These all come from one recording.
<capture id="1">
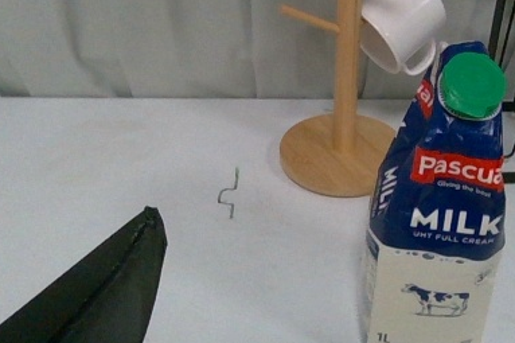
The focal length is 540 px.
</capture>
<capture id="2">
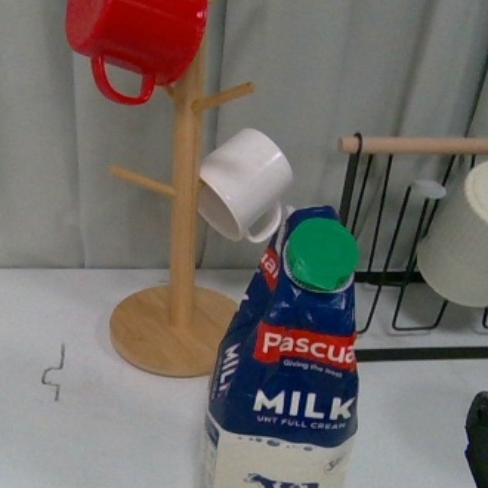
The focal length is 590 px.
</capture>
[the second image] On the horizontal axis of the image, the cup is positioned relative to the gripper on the left.
